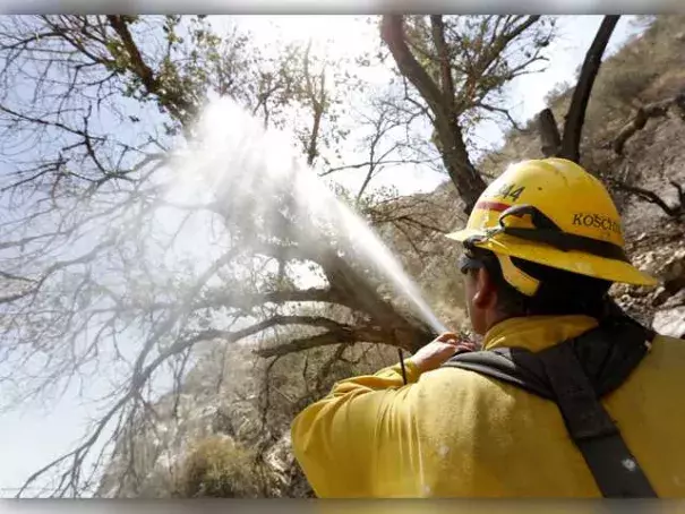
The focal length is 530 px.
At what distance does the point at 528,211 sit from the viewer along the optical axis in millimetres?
1133

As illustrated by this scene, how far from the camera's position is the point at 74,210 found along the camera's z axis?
2.58 m

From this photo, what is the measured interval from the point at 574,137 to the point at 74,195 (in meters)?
2.90

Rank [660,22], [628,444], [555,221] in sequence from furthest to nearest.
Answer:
[660,22]
[555,221]
[628,444]

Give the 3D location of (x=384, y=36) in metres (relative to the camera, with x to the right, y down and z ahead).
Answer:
(0.24, -1.24, 2.97)

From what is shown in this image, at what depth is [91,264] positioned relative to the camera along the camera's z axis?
8.27 feet

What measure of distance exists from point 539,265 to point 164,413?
2259mm

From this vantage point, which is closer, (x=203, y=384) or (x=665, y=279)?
(x=203, y=384)

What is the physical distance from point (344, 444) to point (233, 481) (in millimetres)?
1761

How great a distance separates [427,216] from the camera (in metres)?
3.89

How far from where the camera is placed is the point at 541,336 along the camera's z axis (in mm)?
971

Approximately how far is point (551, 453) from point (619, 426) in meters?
0.12

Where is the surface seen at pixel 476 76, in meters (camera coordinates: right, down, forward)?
(0.87, -1.17, 3.42)

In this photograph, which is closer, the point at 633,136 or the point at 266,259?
the point at 266,259

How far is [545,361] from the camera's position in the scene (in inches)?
35.2

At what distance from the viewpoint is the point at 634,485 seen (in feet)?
2.68

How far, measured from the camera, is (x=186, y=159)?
2844 mm

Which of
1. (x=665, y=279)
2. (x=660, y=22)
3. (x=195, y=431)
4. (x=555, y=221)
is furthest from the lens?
(x=665, y=279)

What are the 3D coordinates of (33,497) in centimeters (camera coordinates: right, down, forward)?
(-99, 77, 169)

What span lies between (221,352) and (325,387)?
0.93 metres

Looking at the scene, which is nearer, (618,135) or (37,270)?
(37,270)

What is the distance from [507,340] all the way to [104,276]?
82.5 inches

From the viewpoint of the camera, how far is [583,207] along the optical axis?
114cm
